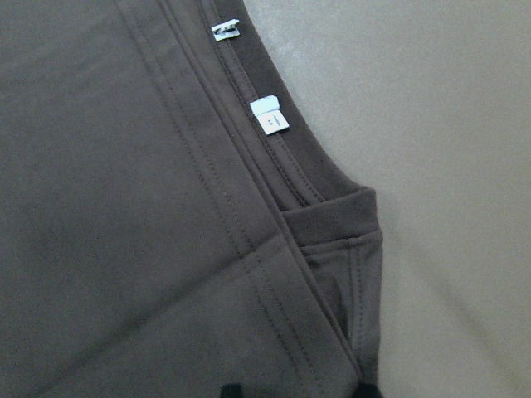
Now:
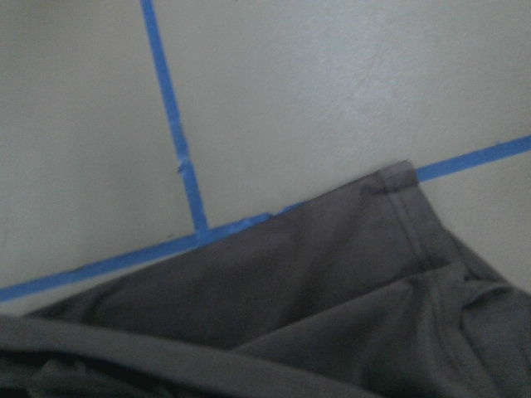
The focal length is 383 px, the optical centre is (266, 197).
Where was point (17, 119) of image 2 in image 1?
out of view
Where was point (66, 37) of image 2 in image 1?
out of view
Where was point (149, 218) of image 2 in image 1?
out of view
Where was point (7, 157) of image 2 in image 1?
out of view
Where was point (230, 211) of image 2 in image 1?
out of view
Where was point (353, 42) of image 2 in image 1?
out of view
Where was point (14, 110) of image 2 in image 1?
out of view
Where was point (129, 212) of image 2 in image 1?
out of view
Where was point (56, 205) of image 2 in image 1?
out of view
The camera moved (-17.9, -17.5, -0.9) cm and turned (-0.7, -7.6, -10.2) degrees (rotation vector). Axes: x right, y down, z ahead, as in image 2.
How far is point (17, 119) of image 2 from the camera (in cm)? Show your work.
Same point in image 1: out of view, so can't triangulate
Depth by eye: about 30.8 cm
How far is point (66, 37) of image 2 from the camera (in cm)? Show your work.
Same point in image 1: out of view, so can't triangulate
Depth by eye: about 32.6 cm
